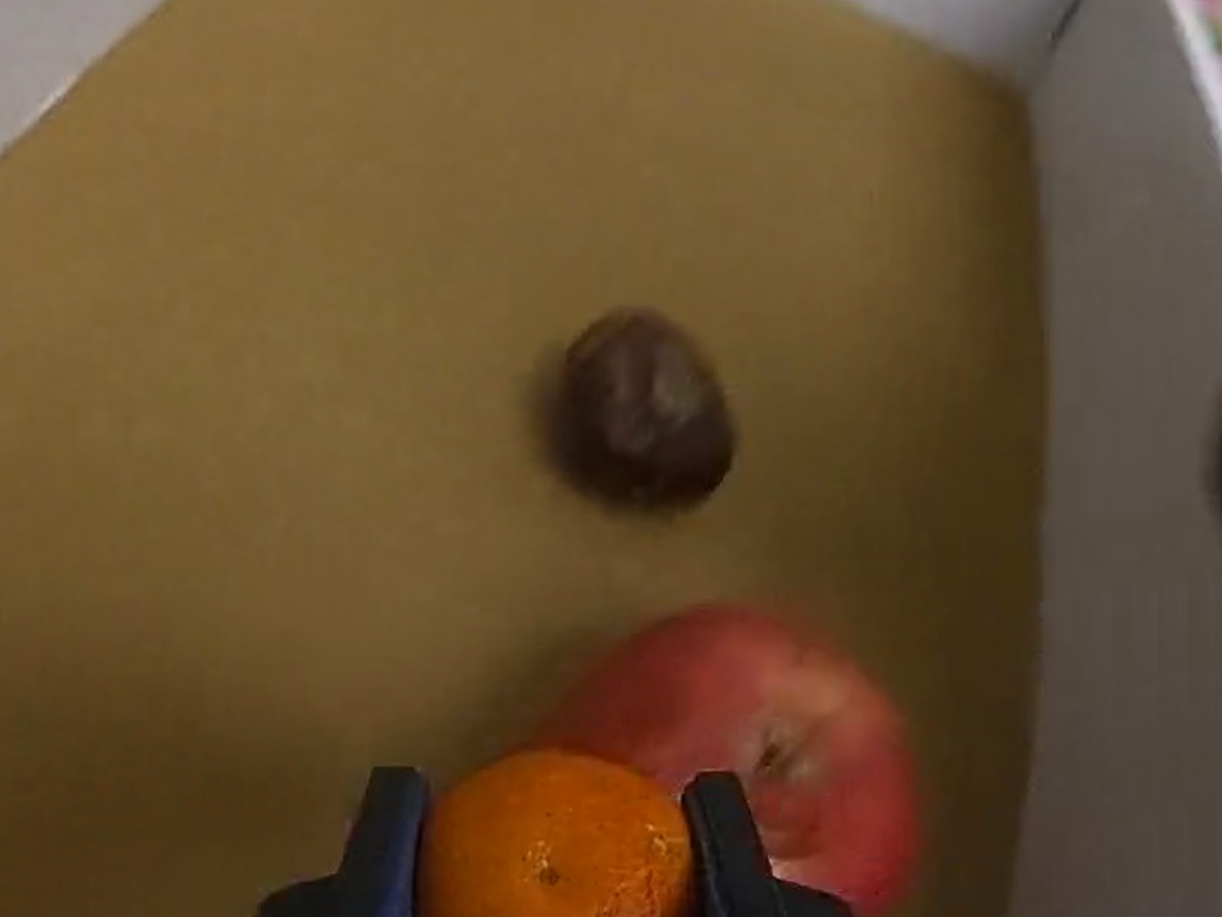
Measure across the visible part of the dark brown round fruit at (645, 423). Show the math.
True size ≈ 4.4 cm
Opposite edges: (568, 346), (713, 491)
Size in pixels = √((713 − 568)² + (491 − 346)²) = 205 px
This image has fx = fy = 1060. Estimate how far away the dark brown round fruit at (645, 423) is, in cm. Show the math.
Depth = focal length × true size ÷ size in pixels = 1060 × 4.4 ÷ 205 = 22.8 cm
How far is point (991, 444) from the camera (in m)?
0.276
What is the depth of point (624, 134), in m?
0.298
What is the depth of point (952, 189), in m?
0.331
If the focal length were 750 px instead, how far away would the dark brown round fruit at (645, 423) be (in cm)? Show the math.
Depth = focal length × true size ÷ size in pixels = 750 × 4.4 ÷ 205 = 16.1 cm
